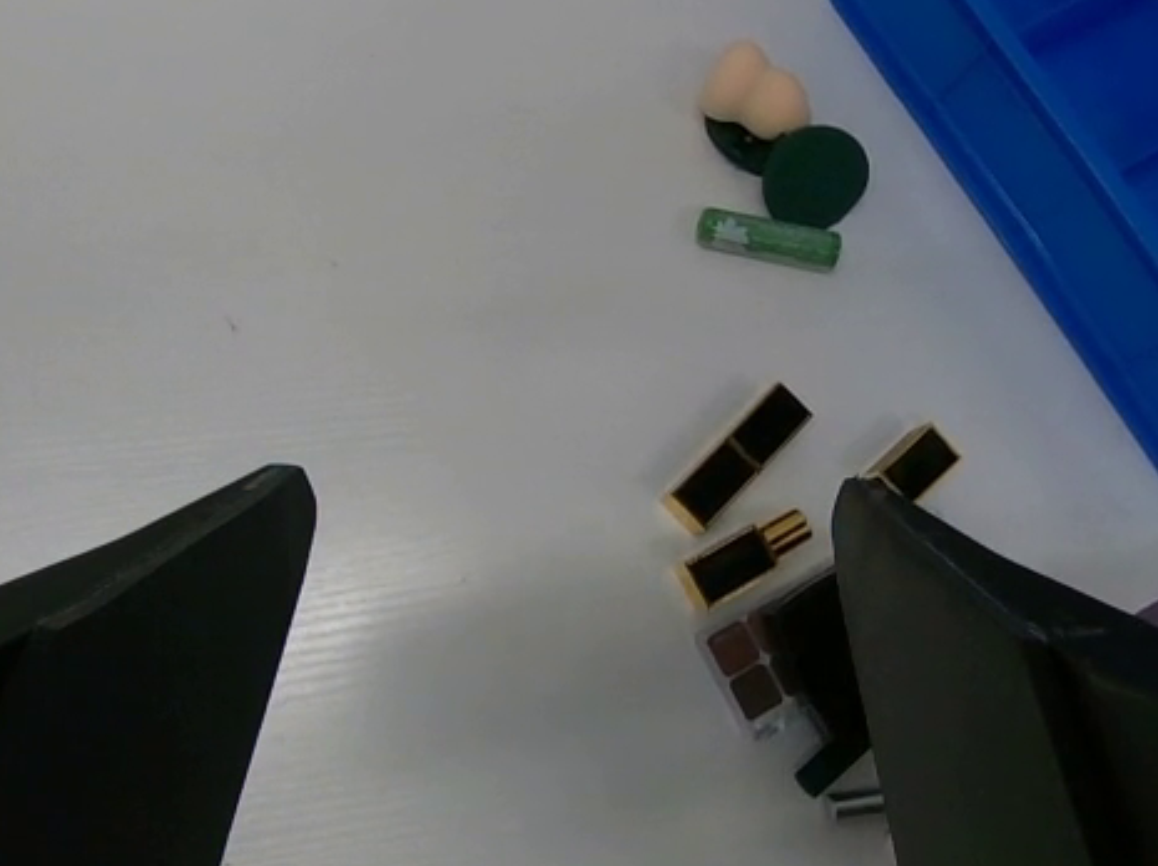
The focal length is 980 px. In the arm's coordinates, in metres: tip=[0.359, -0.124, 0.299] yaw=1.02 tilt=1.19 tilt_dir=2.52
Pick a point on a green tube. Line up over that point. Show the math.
Green tube: pixel (730, 232)
Going straight down, the gripper lands at: (473, 614)
Error right in the picture: about 0.112 m
Error up in the picture: about 0.177 m
Picture right, in the arm's axes = (cos(yaw), sin(yaw)) = (cos(1.02), sin(1.02)) = (0.523, 0.852)
Picture up, in the arm's axes = (-sin(yaw), cos(yaw)) = (-0.852, 0.523)
Move = error right * picture right + error up * picture up = 0.112 * (0.523, 0.852) + 0.177 * (-0.852, 0.523) = (-0.092, 0.188) m
New position = tip + move = (0.359, -0.124) + (-0.092, 0.188) = (0.267, 0.064) m
Length of the move = sqrt((-0.092)^2 + 0.188^2) = 0.209 m
Lined up already (within 0.02 m)? 0.209 >= 0.02, so no
